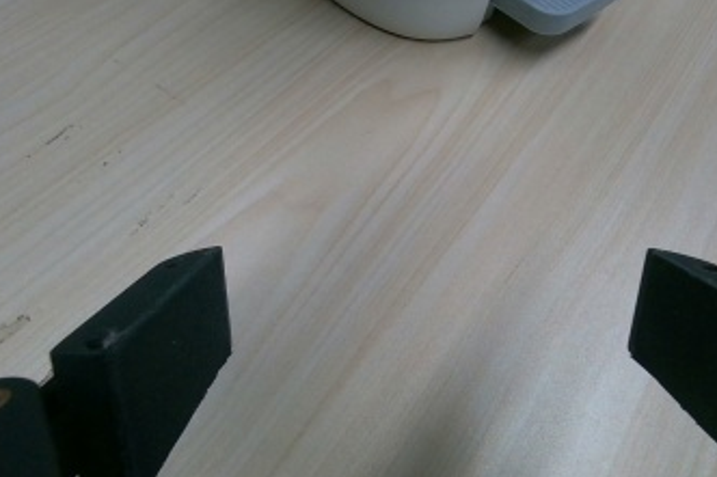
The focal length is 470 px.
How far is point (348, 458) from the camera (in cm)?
14.3
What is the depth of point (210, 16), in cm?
22.8
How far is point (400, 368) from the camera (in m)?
0.156
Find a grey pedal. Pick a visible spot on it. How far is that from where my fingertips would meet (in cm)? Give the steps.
Where the fingertips would meet: pixel (428, 268), depth ≈ 11.4 cm
Grey pedal: pixel (549, 5), depth ≈ 20.5 cm
Ahead = object depth - fingertip depth = 20.5 - 11.4 = 9.1 cm
Right of the fingertips ≈ 6.1 cm
Down from the fingertips ≈ -11.0 cm
Distance = √(ahead² + right² + down²) = √(9.1² + 6.1² + (-11.0)²) = 15.5 cm
